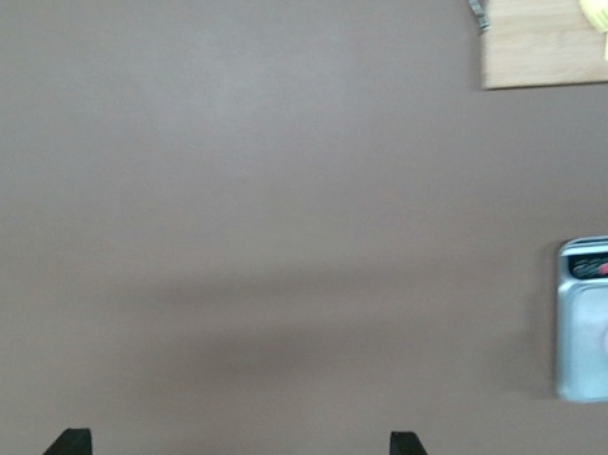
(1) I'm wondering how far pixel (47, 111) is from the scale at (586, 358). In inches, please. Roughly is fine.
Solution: 27 inches.
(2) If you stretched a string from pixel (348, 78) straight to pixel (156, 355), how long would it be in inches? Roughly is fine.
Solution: 16 inches.
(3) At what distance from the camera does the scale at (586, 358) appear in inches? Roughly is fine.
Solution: 24 inches.
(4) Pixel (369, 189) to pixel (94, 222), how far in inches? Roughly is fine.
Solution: 13 inches.
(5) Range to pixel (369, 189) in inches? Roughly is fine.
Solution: 23 inches.
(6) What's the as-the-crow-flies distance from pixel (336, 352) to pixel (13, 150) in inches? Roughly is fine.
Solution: 17 inches.
